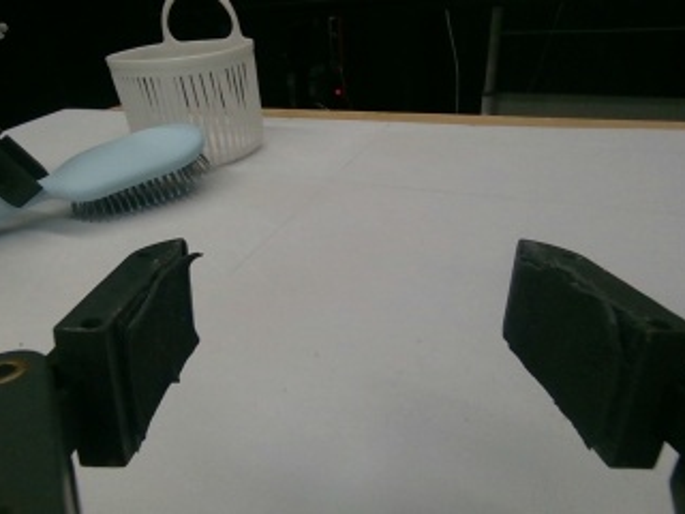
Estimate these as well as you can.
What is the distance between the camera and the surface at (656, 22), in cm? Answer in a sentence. The depth of the surface at (656, 22) is 135cm.
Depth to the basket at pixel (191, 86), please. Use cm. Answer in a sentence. The photo places the basket at pixel (191, 86) at a depth of 36cm.
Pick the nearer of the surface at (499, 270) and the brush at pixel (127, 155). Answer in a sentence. Of the surface at (499, 270) and the brush at pixel (127, 155), nearest the camera position is the surface at (499, 270).
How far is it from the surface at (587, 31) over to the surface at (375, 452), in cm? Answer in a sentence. Measured in 3D, the distance from the surface at (587, 31) to the surface at (375, 452) is 163cm.
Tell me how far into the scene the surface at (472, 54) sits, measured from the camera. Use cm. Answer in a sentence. From the viewpoint of this photo, the surface at (472, 54) is 158cm away.
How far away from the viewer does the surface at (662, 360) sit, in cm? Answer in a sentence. The distance from the camera to the surface at (662, 360) comes out to 7cm.
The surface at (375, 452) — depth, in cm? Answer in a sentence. Relative to the camera, the surface at (375, 452) sits at a depth of 16cm.
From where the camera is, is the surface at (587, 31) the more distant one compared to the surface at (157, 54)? yes
